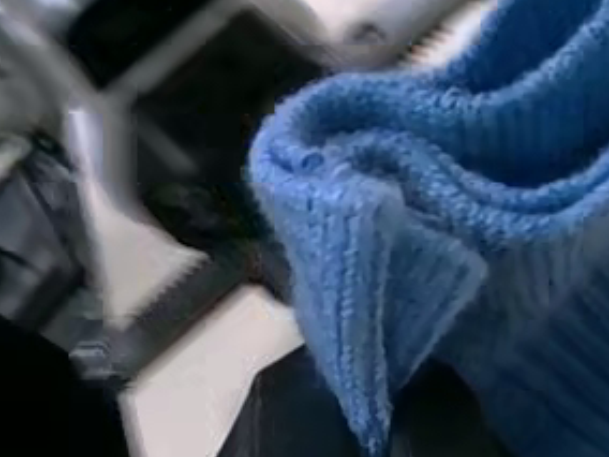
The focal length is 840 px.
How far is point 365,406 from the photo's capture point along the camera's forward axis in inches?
2.79

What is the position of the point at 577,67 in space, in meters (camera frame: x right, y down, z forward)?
(0.027, -0.016, 0.086)

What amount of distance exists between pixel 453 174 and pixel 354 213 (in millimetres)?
17

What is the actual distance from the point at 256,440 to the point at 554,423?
0.05 metres

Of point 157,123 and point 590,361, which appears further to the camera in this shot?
point 157,123

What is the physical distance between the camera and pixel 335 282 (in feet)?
0.24

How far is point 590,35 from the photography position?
8.6cm

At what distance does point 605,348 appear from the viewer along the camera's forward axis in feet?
0.34

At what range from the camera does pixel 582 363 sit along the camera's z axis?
0.10 meters

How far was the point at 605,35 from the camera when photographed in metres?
0.09

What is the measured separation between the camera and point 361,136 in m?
0.09

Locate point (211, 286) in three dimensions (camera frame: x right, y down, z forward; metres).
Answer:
(-0.021, 0.013, 0.186)

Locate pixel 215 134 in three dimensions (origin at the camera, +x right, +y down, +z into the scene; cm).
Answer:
(-1.6, -1.7, 15.4)

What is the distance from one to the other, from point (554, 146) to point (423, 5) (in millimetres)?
104

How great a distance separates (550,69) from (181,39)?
8.3 cm

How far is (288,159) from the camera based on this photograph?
0.268 ft

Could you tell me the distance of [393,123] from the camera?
0.09m

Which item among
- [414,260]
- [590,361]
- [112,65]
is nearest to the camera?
[414,260]

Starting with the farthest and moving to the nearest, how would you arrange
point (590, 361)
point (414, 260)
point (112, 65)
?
point (112, 65) → point (590, 361) → point (414, 260)

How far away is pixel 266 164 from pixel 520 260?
2.6 cm

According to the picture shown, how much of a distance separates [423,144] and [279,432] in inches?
1.38

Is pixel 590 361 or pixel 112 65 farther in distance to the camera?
pixel 112 65
